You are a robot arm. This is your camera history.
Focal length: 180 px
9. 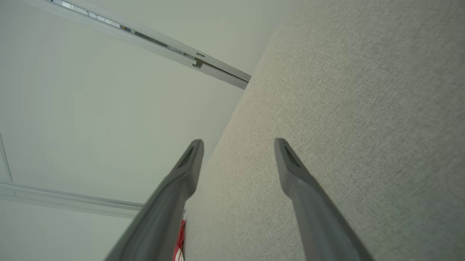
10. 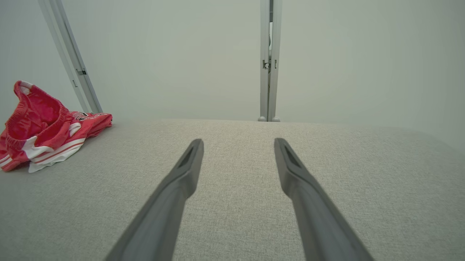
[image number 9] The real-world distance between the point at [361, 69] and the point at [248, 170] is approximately 21.6 centimeters.
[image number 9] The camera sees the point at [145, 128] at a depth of 88.7 centimeters.
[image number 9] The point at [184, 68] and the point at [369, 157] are 74.8 centimeters apart.
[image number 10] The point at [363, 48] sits 65.6 centimeters from the camera.
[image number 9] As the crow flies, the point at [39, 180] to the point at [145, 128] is 73.2 centimeters.
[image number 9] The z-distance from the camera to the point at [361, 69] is 17.8 centimeters.
